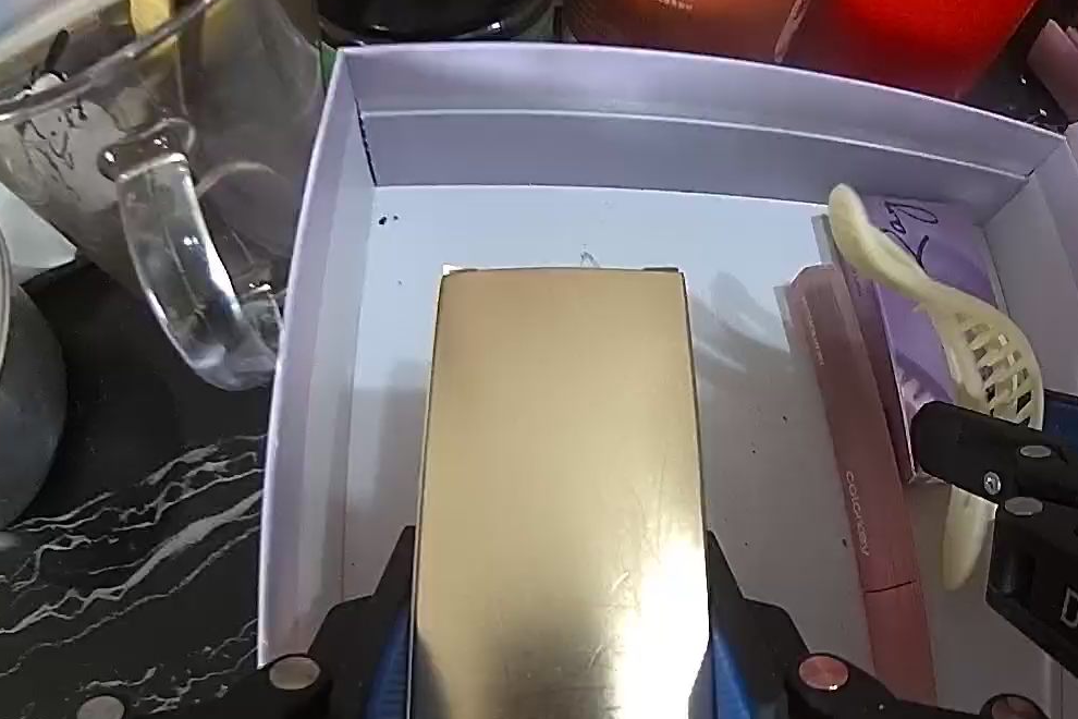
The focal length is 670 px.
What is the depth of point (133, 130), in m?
0.088
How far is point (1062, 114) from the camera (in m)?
0.250
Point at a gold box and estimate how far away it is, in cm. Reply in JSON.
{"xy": [563, 630], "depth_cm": 9.3}
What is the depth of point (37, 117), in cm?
7.5
